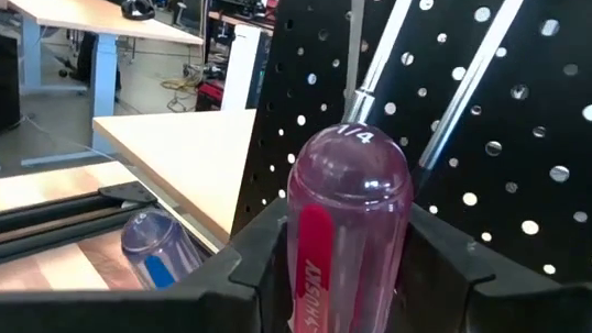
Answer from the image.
Input: Give me the depth of the spot at pixel (274,247). I need it in inches. Number only.
Output: 2.9
Input: Distance of the spot at pixel (98,99) from the lens in inches? Number only.
Output: 73.1
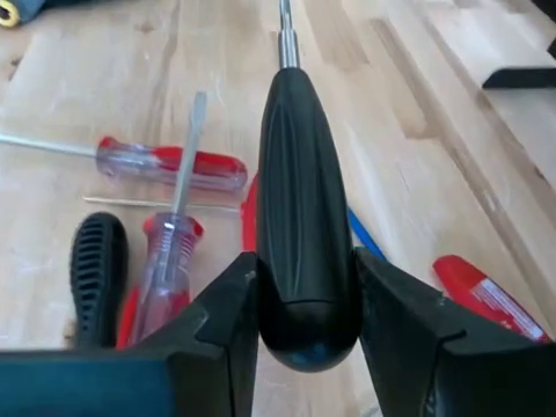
Input: Give me the depth of the spot at pixel (258,33). I need it in inches. Number only.
Output: 14.3
Input: Distance of the spot at pixel (67,243) from the lens in inches? Number only.
Output: 8.3
